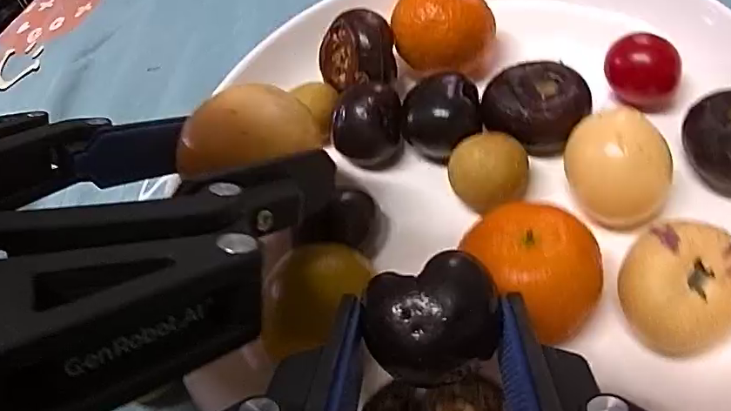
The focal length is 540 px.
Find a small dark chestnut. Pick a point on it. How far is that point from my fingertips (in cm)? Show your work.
Where the fingertips would meet: pixel (438, 322), depth: about 12.9 cm
Small dark chestnut: pixel (429, 316), depth: about 10.7 cm
Ahead = object depth - fingertip depth = 10.7 - 12.9 = -2.2 cm
Right of the fingertips: about -0.2 cm
Down from the fingertips: about -0.7 cm
Total distance = sqrt(ahead^2 + right^2 + down^2) = sqrt((-2.2)^2 + (-0.2)^2 + (-0.7)^2) = 2.3 cm
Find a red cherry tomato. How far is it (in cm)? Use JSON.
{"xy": [642, 70], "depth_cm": 20.0}
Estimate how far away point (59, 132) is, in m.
0.128
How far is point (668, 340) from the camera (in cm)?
14.1
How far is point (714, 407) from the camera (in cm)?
13.0
